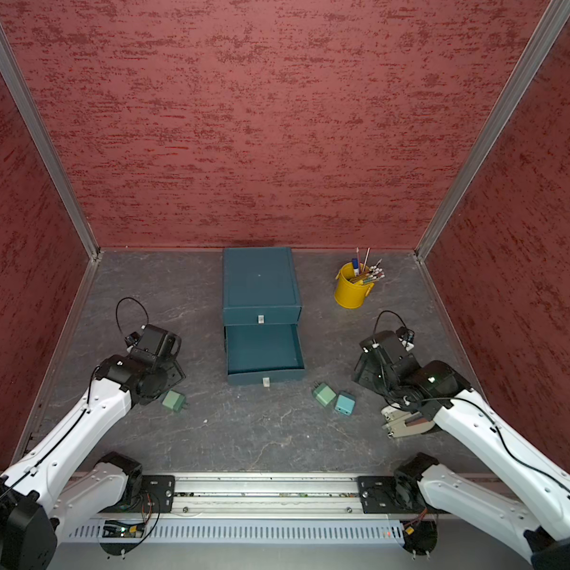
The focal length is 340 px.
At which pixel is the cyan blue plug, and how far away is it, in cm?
(345, 404), 86.7 cm
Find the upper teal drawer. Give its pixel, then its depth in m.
(242, 315), 0.828 m
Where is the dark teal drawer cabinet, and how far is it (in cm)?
(265, 318), 83.1 cm
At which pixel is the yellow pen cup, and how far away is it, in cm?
(350, 295), 103.9 cm
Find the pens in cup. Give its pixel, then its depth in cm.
(368, 273), 95.1 cm
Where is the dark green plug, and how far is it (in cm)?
(173, 400), 86.8 cm
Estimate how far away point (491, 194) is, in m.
0.929
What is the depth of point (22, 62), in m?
0.803
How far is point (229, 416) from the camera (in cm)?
86.8
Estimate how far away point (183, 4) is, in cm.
71.2
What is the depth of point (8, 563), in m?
0.385
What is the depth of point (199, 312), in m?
1.077
